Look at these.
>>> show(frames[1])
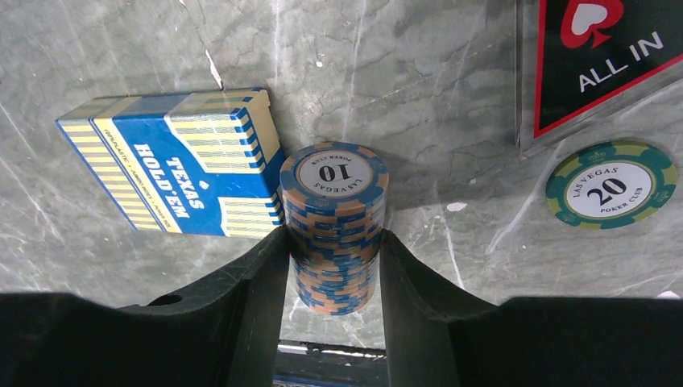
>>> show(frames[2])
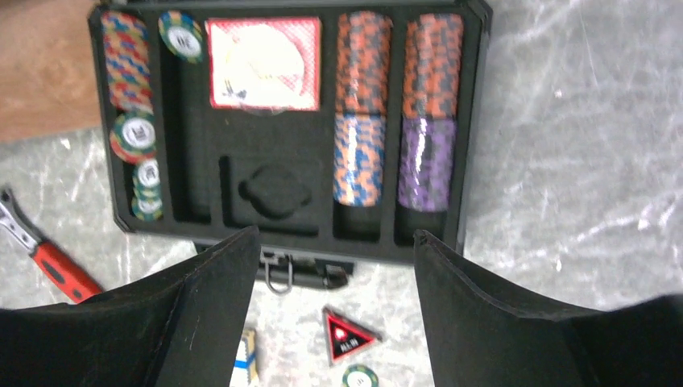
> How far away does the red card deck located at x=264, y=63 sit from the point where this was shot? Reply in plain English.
The red card deck located at x=264, y=63 appears at a camera distance of 265 mm.
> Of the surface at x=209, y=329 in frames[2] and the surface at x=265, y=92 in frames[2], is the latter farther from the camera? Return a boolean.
true
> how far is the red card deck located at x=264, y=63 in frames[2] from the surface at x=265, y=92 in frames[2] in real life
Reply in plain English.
The segment joining the surface at x=265, y=92 in frames[2] and the red card deck located at x=264, y=63 in frames[2] has a length of 21 mm.
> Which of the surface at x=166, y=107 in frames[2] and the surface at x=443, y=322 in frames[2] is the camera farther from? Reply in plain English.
As for the surface at x=166, y=107 in frames[2] and the surface at x=443, y=322 in frames[2], the farther away is the surface at x=166, y=107 in frames[2].
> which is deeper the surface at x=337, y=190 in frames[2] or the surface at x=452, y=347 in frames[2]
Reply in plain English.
Of the surface at x=337, y=190 in frames[2] and the surface at x=452, y=347 in frames[2], the one farther from the camera is the surface at x=337, y=190 in frames[2].
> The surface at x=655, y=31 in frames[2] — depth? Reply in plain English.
The camera is separated from the surface at x=655, y=31 in frames[2] by 264 mm.
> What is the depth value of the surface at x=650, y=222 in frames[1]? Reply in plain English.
The range from the camera to the surface at x=650, y=222 in frames[1] is 136 mm.
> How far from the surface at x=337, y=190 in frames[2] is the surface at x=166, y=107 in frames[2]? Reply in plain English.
A string stretched from the surface at x=166, y=107 in frames[2] to the surface at x=337, y=190 in frames[2] would measure 174 mm.
